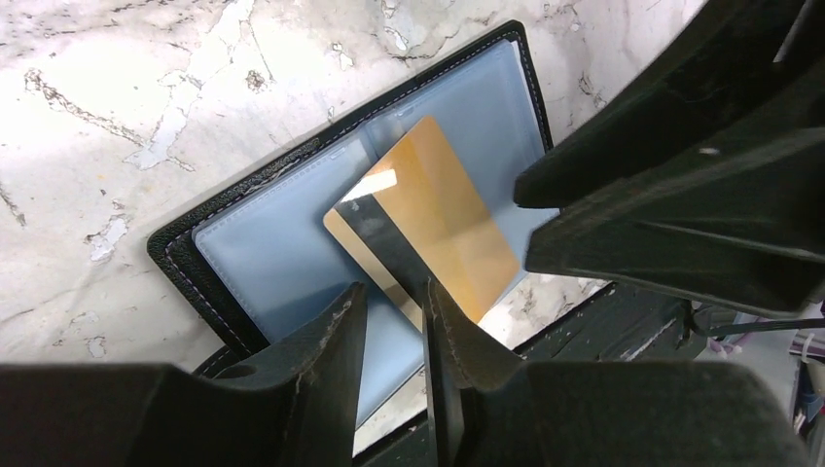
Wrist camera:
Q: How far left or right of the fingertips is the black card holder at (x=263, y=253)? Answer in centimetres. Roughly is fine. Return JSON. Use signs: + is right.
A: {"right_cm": -4}
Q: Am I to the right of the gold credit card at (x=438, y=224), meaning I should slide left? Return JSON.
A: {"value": false}
